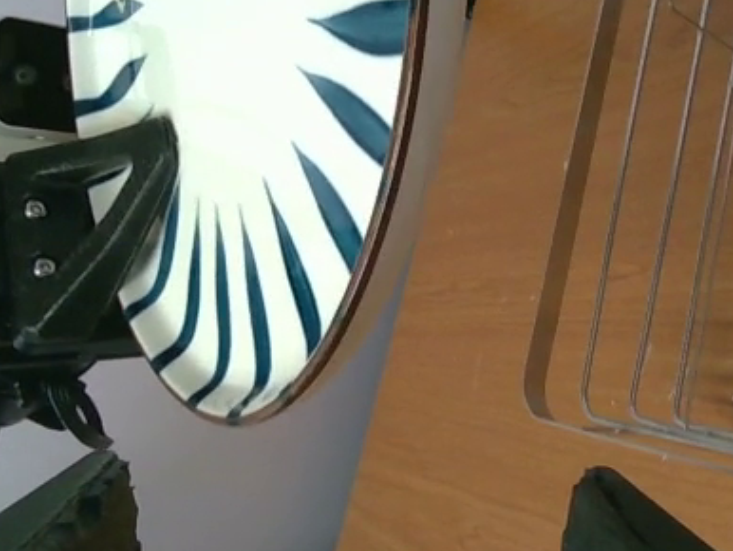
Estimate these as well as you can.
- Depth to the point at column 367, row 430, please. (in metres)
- About 0.755 m
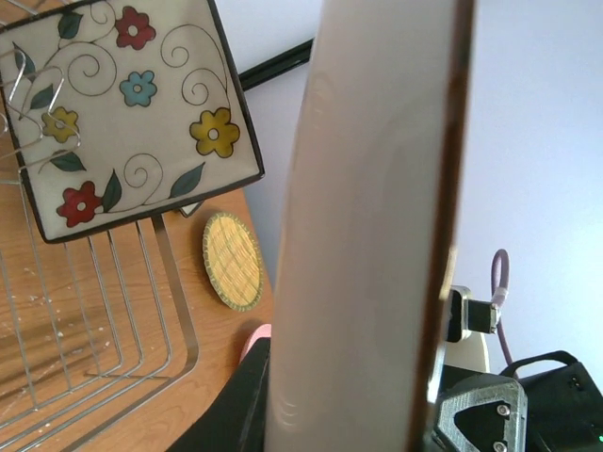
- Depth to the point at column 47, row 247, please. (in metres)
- About 0.365 m
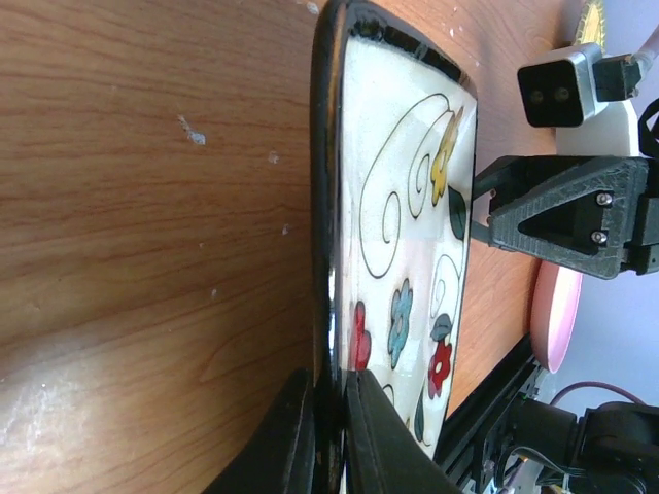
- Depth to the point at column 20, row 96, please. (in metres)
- About 0.088 m
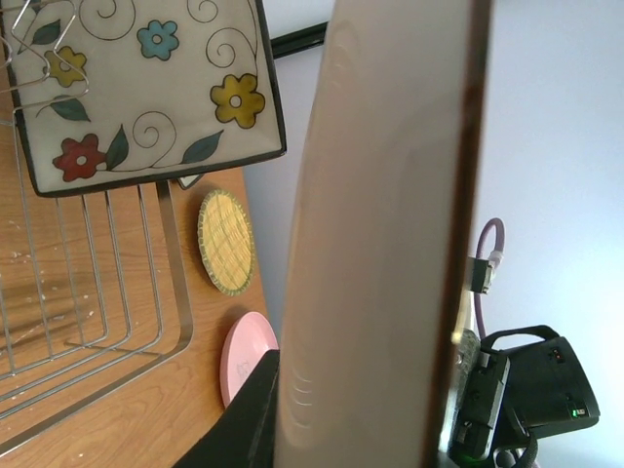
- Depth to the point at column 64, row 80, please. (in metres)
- About 0.317 m
